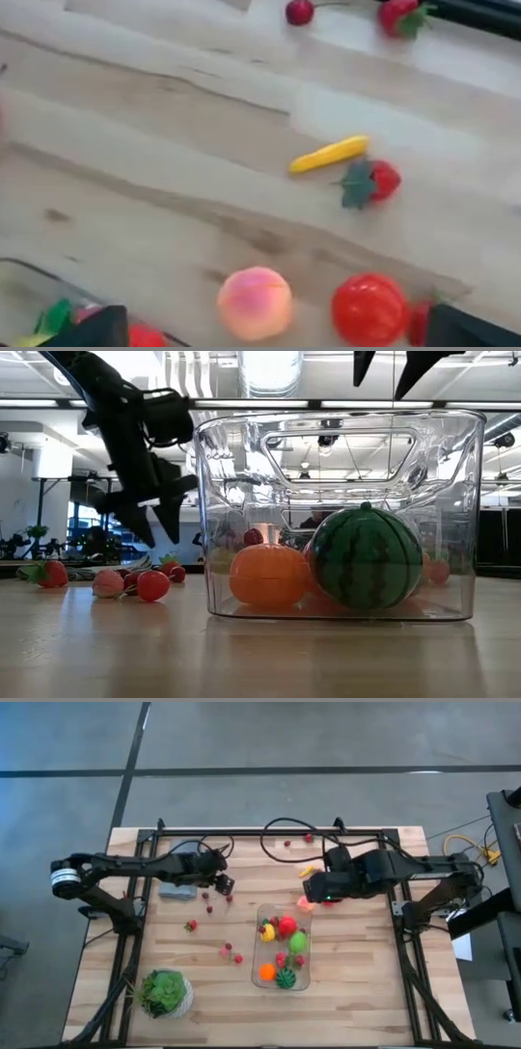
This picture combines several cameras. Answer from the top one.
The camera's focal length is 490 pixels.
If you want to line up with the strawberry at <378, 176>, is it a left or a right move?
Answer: Right.
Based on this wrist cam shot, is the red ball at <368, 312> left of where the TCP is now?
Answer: No.
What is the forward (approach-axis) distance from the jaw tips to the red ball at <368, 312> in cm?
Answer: 20 cm.
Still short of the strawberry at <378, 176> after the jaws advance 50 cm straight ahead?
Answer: No.
